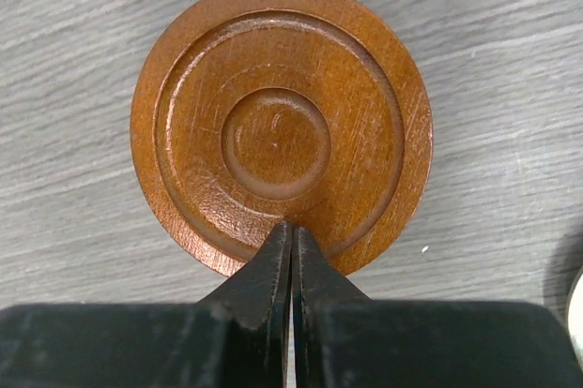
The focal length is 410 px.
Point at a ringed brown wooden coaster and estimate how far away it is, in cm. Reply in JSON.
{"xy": [281, 117], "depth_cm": 14.1}
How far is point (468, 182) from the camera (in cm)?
14.7
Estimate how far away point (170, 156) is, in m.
0.145
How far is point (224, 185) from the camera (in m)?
0.147
